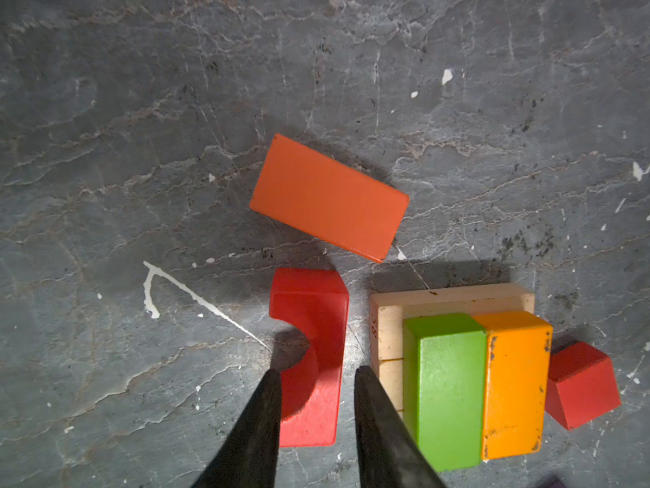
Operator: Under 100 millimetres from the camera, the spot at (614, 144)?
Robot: no
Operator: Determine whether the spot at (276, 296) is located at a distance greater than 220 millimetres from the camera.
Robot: no
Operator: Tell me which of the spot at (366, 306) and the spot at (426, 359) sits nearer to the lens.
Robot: the spot at (426, 359)
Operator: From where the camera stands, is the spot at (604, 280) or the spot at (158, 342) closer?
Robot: the spot at (158, 342)
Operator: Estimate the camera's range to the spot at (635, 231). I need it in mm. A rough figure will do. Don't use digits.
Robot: one hundred forty-six millimetres
